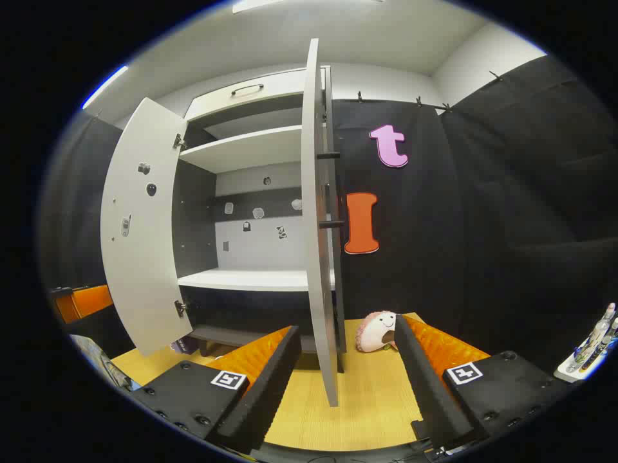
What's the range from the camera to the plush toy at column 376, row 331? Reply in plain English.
Roughly 22.0 in from the viewpoint.

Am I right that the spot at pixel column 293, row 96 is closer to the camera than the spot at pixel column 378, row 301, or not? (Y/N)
Y.

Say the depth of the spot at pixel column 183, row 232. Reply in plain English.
Close to 23.8 in.

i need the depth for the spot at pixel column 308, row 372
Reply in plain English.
Somewhere near 18.5 in.

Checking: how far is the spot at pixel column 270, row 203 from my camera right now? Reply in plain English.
About 30.6 in from the camera.

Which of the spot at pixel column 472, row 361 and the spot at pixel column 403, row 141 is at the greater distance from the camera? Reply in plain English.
The spot at pixel column 403, row 141 is farther.

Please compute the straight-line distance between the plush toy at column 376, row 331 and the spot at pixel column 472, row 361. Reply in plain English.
Straight line: 23.6 in.

